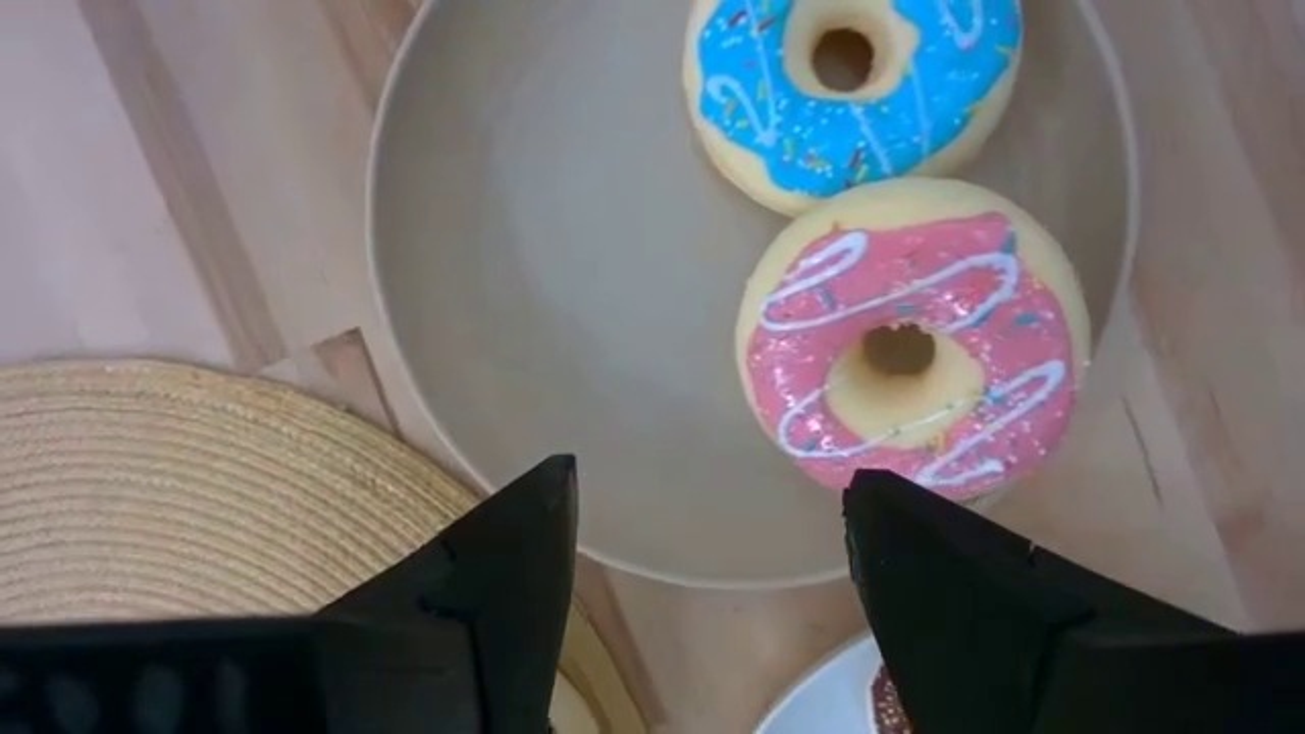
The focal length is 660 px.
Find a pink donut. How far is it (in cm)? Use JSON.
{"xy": [900, 365], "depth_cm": 16.5}
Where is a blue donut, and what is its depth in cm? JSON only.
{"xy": [851, 76], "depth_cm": 18.1}
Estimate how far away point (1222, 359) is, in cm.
19.7
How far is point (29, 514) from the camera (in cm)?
21.9
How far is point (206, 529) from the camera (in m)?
0.216
